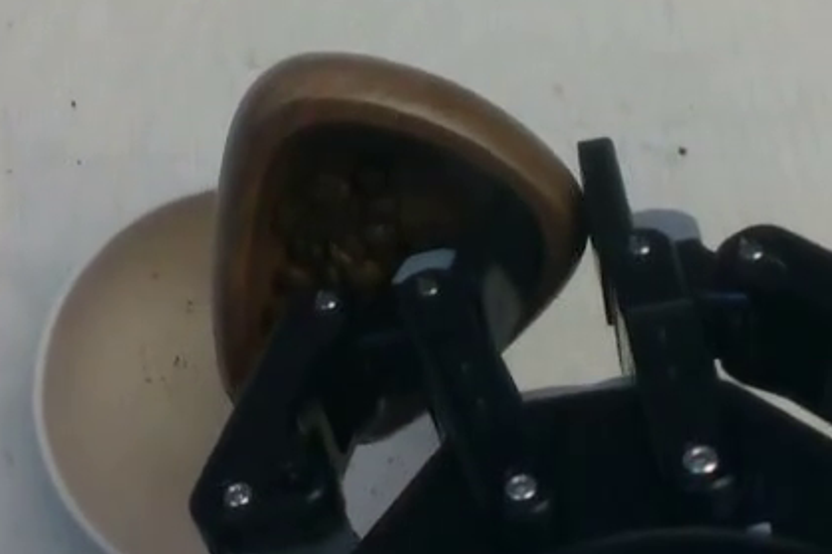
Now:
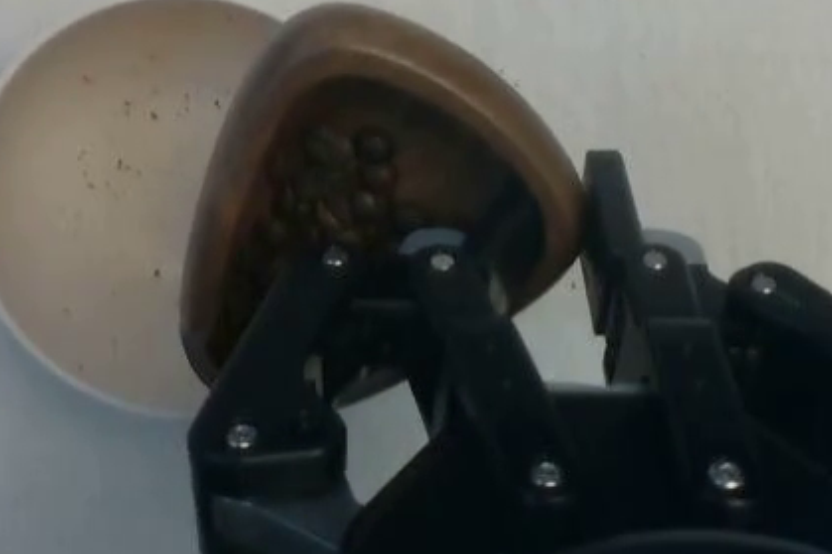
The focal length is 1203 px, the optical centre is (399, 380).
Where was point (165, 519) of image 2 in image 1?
out of view
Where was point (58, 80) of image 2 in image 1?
[132, 270]
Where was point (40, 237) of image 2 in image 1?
[98, 422]
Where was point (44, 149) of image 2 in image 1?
[110, 339]
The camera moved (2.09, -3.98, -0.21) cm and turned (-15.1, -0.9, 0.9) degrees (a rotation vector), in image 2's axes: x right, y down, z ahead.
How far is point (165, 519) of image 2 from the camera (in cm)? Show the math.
Same point in image 1: out of view, so can't triangulate
Depth by eye ≈ 42.6 cm
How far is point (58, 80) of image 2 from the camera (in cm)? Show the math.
Same point in image 1: (132, 270)
Lens distortion: small
Without the rotation = (132, 270) rotated by (15.1, 0.9, -0.9) degrees = (132, -60)
Parallax in y = -60 − 80 = -140 px
Pixels from centre = -60 − 380 = -440 px
Depth = (focal length × move down − pixels from centre × move ahead) / parallax = (1203 × (-3.98) − (-440) × (-0.21)) / (-140) = (-4787.94 − 92.4) / (-140) = -4880.34 / (-140) = 34.9 cm
